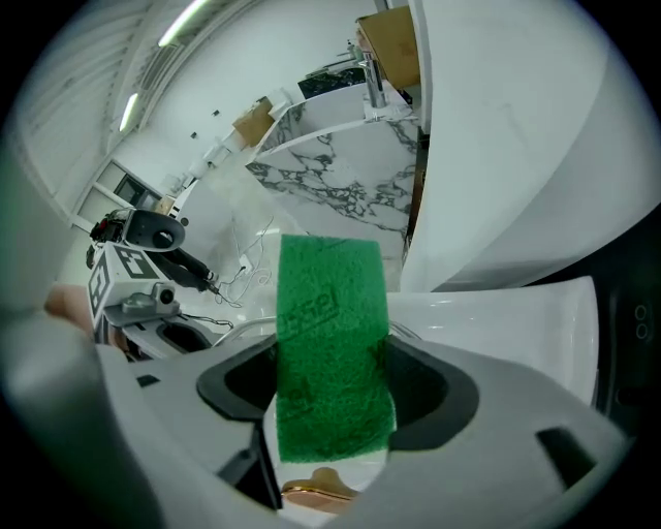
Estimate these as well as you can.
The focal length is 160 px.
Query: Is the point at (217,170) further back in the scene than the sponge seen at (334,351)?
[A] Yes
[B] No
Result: A
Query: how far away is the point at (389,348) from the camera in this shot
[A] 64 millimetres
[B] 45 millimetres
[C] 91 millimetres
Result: C
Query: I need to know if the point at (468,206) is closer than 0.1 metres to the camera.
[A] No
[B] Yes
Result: A
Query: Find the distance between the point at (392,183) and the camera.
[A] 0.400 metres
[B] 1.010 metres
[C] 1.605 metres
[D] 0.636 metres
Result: A
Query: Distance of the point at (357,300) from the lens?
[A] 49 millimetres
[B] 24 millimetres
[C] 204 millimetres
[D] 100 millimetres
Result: D
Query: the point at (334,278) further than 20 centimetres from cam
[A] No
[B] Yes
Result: A
